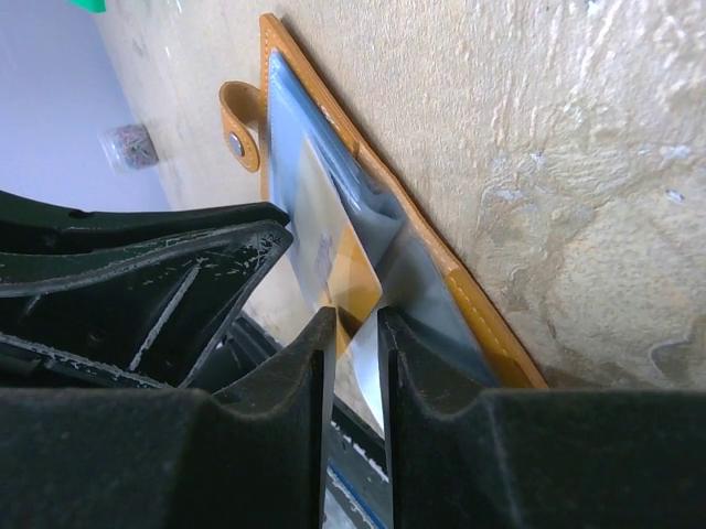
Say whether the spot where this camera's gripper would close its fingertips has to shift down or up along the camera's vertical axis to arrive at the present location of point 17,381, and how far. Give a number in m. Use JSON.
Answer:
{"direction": "down", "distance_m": 0.023}

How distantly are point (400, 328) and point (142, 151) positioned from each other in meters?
0.55

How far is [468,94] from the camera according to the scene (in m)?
0.09

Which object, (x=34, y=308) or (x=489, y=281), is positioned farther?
(x=34, y=308)

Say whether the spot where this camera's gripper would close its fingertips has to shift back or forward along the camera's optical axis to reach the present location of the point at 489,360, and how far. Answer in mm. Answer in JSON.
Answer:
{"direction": "back", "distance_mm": 43}

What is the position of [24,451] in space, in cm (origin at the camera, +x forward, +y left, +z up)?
(3.1, 2.5, -1.3)

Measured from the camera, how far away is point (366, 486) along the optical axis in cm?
27.3

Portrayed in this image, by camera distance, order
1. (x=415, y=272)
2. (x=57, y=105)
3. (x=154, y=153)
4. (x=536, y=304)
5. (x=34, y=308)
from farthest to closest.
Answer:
1. (x=57, y=105)
2. (x=154, y=153)
3. (x=34, y=308)
4. (x=415, y=272)
5. (x=536, y=304)

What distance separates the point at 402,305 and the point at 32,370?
0.13 m

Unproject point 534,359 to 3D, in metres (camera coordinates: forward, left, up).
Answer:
(0.099, -0.040, -0.021)

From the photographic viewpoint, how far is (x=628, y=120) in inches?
2.44

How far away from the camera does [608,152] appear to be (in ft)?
0.22

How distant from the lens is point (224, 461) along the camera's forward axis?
1.61 inches

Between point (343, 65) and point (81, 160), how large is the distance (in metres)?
0.66

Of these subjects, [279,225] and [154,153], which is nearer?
[279,225]

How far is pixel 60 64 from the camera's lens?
0.60 m

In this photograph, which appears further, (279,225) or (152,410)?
(279,225)

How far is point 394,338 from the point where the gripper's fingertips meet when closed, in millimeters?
40

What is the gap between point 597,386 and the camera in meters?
0.09

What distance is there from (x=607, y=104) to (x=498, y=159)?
0.02 m

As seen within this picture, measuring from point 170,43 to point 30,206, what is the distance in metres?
0.16

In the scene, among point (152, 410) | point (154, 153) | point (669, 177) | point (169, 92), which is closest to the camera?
point (152, 410)

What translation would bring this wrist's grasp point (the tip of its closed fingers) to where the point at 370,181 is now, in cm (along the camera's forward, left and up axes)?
(-3.3, -0.4, 4.0)

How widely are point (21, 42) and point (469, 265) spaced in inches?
29.35

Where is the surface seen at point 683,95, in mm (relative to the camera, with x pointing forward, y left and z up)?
(55, -42, 23)

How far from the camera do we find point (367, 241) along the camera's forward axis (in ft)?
0.41

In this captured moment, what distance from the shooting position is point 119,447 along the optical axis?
3.2 centimetres
